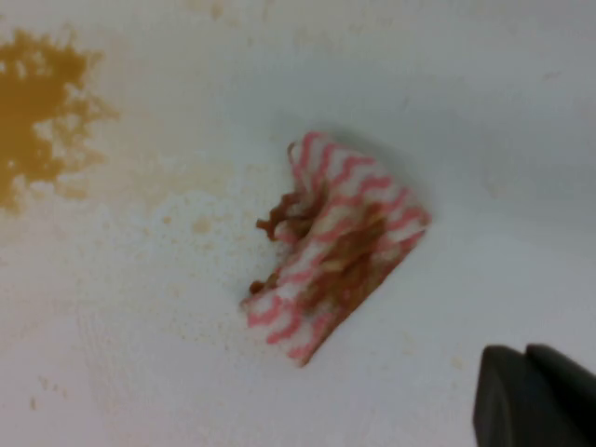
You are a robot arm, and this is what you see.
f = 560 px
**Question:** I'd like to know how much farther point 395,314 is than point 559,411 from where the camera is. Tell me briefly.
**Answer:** Just about 213 mm.

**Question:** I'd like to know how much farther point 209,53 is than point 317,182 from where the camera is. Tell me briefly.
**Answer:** Just about 48 mm.

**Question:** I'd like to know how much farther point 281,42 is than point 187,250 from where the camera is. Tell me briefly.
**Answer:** Just about 53 mm.

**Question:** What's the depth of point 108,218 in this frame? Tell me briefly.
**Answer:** Roughly 319 mm from the viewpoint.

